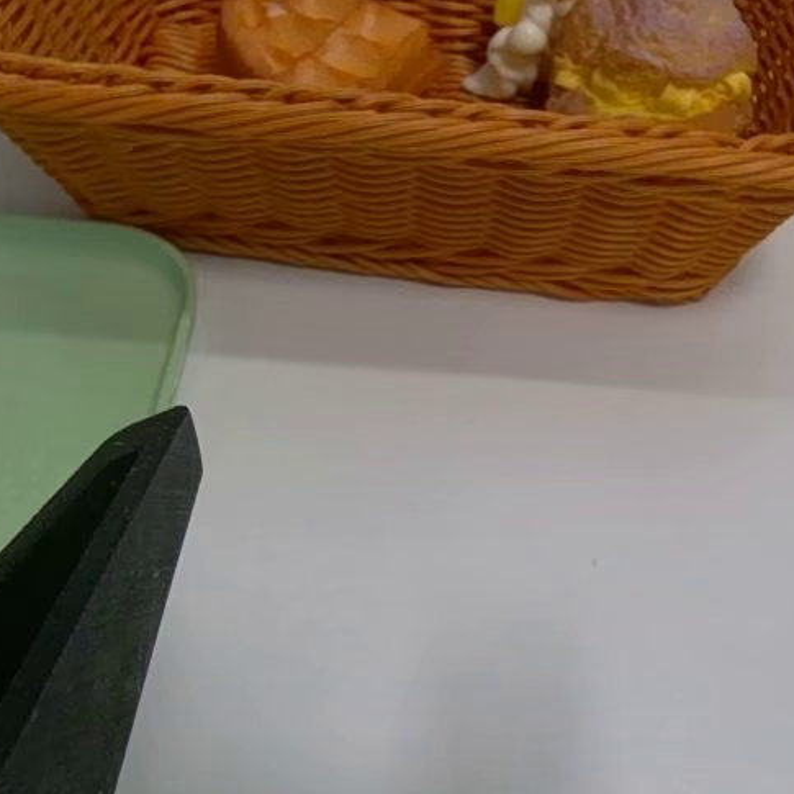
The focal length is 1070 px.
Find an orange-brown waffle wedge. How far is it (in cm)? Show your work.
Location: (313, 35)
Endpoints: (222, 16), (435, 52)
Apparent span = √((435 − 222)² + (52 − 16)²) = 216 px
Physical span ≈ 7.6 cm
Distance = focal length × physical span ÷ apparent span = 1070 × 7.6 ÷ 216 = 37.6 cm
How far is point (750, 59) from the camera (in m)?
0.376
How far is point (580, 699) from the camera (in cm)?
28.5
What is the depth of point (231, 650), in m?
0.281
